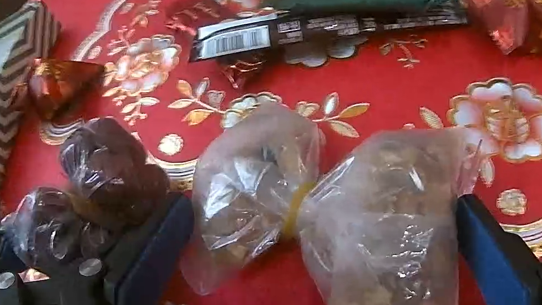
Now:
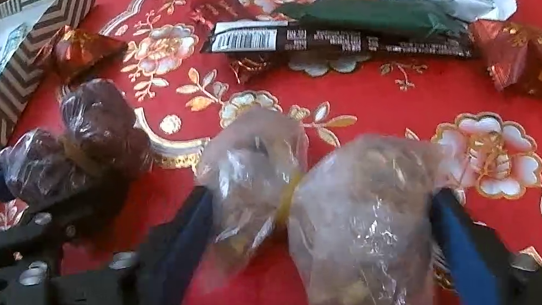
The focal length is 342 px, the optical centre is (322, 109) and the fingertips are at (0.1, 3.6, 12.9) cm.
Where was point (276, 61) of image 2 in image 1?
[271, 58]
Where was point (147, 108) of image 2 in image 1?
[141, 132]
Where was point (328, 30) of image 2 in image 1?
[321, 17]
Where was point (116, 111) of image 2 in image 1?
[123, 152]
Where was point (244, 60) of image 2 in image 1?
[237, 62]
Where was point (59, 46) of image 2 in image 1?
[33, 82]
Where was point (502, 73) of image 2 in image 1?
[506, 36]
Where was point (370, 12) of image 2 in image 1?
out of view
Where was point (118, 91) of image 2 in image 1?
[118, 127]
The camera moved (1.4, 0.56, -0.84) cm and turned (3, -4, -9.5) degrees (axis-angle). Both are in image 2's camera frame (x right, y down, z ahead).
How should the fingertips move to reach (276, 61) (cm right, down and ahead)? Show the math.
In image 1: (271, 58)
Lens distortion: small
With the camera's turn undone = (271, 58) rotated by (-3, 4, 9.5) degrees = (303, 71)
Shift in x = 303 - 276 = 27 px
Pixels from centre = 303 - 322 = -19 px
Depth = (focal length × move right - pixels from centre × move ahead) / shift = (342 × 1.4 - (-19) × (-0.84)) / 27 = (478.8 - 15.96) / 27 = 462.84 / 27 = 17.1 cm
Right of the camera = (x - centre x) × depth / focal length = (276 - 322) × 17.1 / 342 = -2.3 cm
Down from the camera = (y - centre y) × depth / focal length = (61 - 109) × 17.1 / 342 = -2.4 cm
Offset = (right, down, depth) - fingertips = (-2.3, -2.4, 17.1) - (0.1, 3.6, 12.9) = (-2.4, -6.0, 4.2) cm
Between the fingers? no
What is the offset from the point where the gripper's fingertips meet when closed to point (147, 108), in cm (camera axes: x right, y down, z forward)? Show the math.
In image 1: (141, 132)
Lens distortion: noticeable, but triangulation still works here
With the camera's turn undone = (141, 132) rotated by (-3, 4, 9.5) degrees = (167, 122)
Shift in x = 167 - 147 = 20 px
Pixels from centre = 167 - 322 = -155 px
Depth = (focal length × move right - pixels from centre × move ahead) / shift = (342 × 1.4 - (-155) × (-0.84)) / 20 = (478.8 - 130.2) / 20 = 348.6 / 20 = 17.4 cm
Right of the camera ≈ -9.8 cm
Down from the camera ≈ 0.0 cm
Offset = (right, down, depth) - fingertips = (-9.8, 0.0, 17.4) - (0.1, 3.6, 12.9) = (-9.9, -3.6, 4.5) cm
Between the fingers? no
